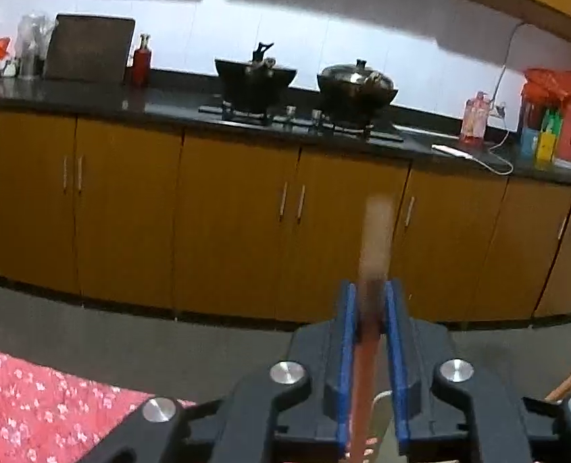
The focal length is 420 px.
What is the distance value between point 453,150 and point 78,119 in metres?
1.352

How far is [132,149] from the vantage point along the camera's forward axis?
1.258 m

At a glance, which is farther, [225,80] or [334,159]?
[225,80]

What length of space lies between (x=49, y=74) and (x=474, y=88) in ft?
6.683

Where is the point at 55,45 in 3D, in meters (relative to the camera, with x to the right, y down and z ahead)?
(-1.091, -0.785, 1.545)

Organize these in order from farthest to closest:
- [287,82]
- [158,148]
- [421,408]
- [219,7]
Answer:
[219,7] > [287,82] > [158,148] > [421,408]

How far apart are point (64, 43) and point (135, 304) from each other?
1171mm

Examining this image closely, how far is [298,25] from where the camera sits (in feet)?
5.433

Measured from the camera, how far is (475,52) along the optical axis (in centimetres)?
173.6

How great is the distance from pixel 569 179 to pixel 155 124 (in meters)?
1.597

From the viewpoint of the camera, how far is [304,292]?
1.507 metres

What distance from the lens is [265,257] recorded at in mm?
1437

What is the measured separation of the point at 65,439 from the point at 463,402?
0.389 meters

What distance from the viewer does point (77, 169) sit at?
1268 millimetres

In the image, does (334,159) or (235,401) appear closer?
(235,401)

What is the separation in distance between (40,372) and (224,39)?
1.611 meters

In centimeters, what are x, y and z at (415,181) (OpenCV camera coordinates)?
(44.2, -16.9, 136.6)

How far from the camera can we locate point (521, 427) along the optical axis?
58 millimetres

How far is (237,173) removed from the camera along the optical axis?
4.317 feet

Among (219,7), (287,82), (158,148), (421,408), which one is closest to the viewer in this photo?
(421,408)

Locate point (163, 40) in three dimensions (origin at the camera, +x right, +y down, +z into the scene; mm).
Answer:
(-570, -811, 1643)

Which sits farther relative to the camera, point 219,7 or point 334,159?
point 219,7

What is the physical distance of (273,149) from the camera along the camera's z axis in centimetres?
129.4
